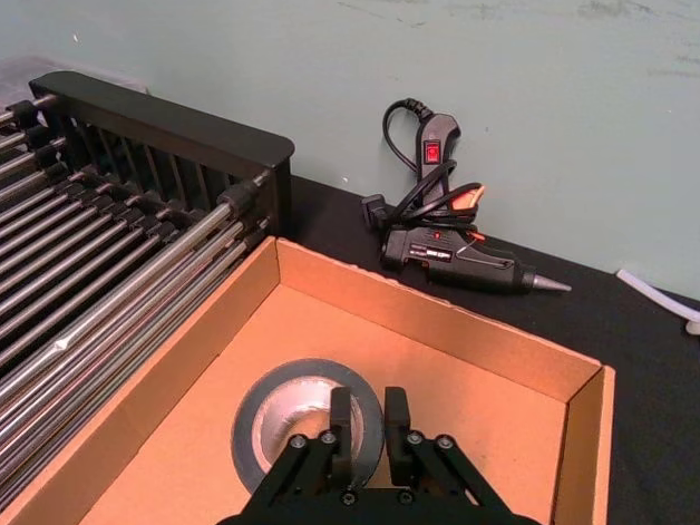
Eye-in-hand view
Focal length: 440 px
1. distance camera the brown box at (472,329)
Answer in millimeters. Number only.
239
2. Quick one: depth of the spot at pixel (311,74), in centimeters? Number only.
32.3
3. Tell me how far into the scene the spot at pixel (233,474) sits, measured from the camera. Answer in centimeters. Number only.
20.6
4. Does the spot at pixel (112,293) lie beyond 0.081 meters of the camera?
yes
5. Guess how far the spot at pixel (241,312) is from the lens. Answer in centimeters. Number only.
26.1
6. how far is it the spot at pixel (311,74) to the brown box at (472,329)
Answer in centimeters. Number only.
21.6
